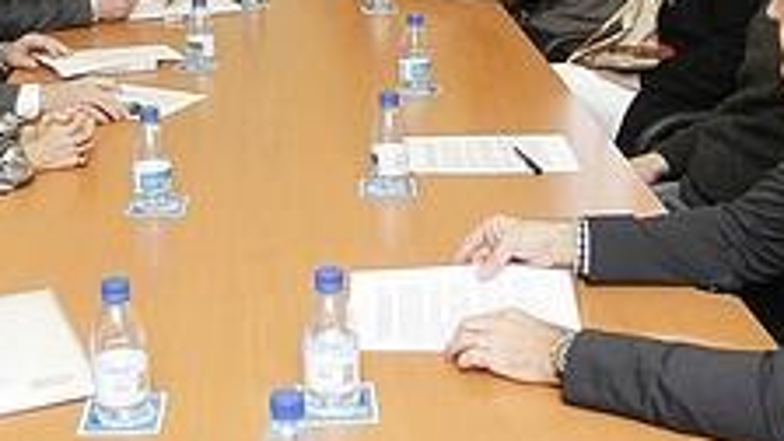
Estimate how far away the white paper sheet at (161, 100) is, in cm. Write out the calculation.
Edge pixels: (117, 91), (200, 102)
Real span ~ 18.2 cm
Span in pixels = sqrt((200 - 117)**2 + (102 - 91)**2) = 84 px
Focal length ~ 1500 px
Depth = focal length * real span / span in pixels = 1500 * 18.2 / 84 = 325.0 cm
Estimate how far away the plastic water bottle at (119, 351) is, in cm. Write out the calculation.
Edge pixels: (123, 274), (123, 429)
Real span ~ 17.5 cm
Span in pixels = 429 - 274 = 155 px
Depth = focal length * real span / span in pixels = 1500 * 17.5 / 155 = 169.4 cm
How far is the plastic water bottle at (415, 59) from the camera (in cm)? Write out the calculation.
Edge pixels: (408, 13), (421, 98)
Real span ~ 18.6 cm
Span in pixels = sqrt((421 - 408)**2 + (98 - 13)**2) = 86 px
Depth = focal length * real span / span in pixels = 1500 * 18.6 / 86 = 324.4 cm
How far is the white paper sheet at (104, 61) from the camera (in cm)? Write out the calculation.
Edge pixels: (44, 66), (183, 56)
Real span ~ 34.4 cm
Span in pixels = sqrt((183 - 44)**2 + (66 - 56)**2) = 139 px
Depth = focal length * real span / span in pixels = 1500 * 34.4 / 139 = 371.2 cm
